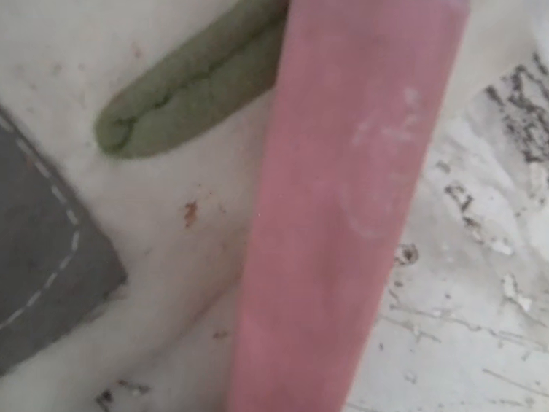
> Where along the depth axis is the spot at pixel x=20, y=109, counting from the camera?
7.7 cm
> From this vantage point, how far off is the spot at pixel x=178, y=67?
7.9 cm
> Can you measure the spot at pixel x=178, y=67 to the spot at pixel x=474, y=62?
5.8 cm
